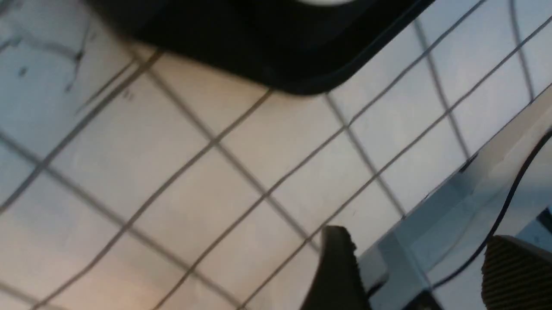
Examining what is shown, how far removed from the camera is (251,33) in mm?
125

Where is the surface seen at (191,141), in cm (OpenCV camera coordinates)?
(-3.5, -0.7, 15.7)

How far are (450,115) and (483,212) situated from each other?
0.240 meters

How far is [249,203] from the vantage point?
7.16 inches

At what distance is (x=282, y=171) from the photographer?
18.1cm

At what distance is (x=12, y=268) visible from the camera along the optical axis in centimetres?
15.1

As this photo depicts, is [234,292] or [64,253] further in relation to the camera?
[234,292]

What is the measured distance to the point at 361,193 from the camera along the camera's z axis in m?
0.206

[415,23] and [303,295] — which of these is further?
[303,295]

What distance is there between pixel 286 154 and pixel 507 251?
9.6cm

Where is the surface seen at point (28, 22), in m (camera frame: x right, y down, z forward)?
(-0.076, -0.042, 0.119)

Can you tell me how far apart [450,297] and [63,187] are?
1.398ft

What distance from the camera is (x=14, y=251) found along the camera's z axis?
0.488 ft

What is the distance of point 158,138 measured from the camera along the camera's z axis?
151mm

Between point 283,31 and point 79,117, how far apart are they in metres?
0.078

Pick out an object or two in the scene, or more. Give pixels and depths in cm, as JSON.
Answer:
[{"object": "gridded tabletop", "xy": [215, 193], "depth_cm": 17.2}]

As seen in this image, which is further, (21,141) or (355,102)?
(355,102)

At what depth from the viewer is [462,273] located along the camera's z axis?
1.404 ft
